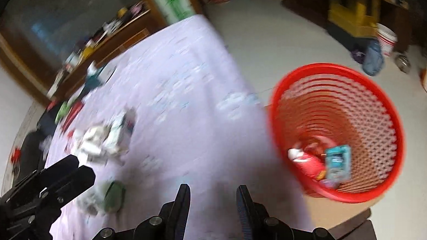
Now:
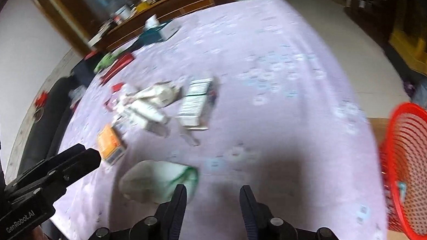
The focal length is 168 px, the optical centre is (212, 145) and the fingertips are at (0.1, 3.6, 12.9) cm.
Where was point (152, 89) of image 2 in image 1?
[91, 130]
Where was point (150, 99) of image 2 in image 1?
[93, 138]
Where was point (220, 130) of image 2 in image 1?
[135, 150]
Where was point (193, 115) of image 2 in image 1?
[114, 143]
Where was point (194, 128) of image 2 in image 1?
[119, 153]
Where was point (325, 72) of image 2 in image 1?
[213, 75]
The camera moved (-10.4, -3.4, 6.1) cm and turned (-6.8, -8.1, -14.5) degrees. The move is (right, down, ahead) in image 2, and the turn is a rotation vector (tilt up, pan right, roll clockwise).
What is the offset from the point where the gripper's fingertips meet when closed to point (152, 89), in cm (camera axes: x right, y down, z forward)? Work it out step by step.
In image 1: (91, 130)
Lens distortion: too large to triangulate
Estimated depth ≈ 28.8 cm
Right of the camera ≈ -11.2 cm
Down from the camera ≈ -10.6 cm
Offset = (right, down, depth) - fingertips = (-11.2, -10.6, 28.8) - (0.1, 3.6, 12.9) = (-11.3, -14.2, 15.9) cm
Would the fingertips close on that exact spot? no
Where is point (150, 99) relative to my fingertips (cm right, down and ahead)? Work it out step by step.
In image 1: (93, 138)
Lens distortion: too large to triangulate
Estimated depth ≈ 30.0 cm
Right of the camera ≈ -12.0 cm
Down from the camera ≈ -8.9 cm
Offset = (right, down, depth) - fingertips = (-12.0, -8.9, 30.0) - (0.1, 3.6, 12.9) = (-12.1, -12.5, 17.1) cm
Would the fingertips close on that exact spot? no
